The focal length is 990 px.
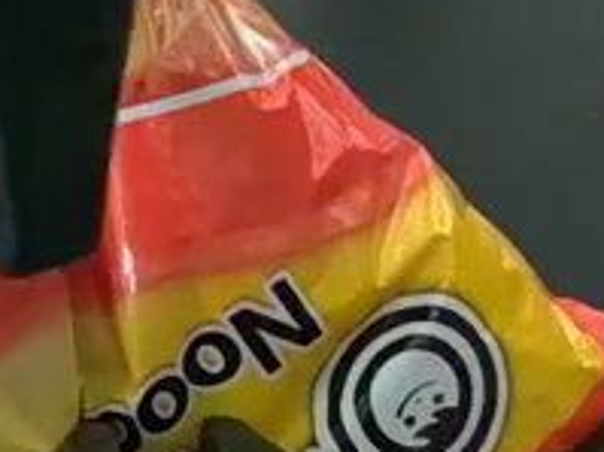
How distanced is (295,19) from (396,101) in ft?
0.07

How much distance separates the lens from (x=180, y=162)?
0.310 ft

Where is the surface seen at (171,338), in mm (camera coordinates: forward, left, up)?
(94, 13, -11)

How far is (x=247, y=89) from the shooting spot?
9.9cm

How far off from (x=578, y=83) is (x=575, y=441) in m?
0.06

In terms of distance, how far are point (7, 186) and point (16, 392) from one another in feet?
0.09

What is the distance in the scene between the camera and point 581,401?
0.12 metres

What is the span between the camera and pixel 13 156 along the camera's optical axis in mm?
68

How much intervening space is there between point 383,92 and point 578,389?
2.37 inches

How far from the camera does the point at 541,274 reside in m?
0.14

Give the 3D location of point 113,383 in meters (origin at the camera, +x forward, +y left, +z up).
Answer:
(0.091, 0.018, -0.015)

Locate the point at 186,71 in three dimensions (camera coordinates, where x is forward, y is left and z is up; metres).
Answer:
(0.096, 0.011, 0.015)

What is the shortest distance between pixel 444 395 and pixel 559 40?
8.1cm

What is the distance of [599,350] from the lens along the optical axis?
0.407ft

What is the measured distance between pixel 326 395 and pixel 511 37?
0.09 metres

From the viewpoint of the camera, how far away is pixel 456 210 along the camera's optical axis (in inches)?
4.46

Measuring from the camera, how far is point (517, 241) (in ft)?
0.48

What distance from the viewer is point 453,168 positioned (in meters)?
0.15
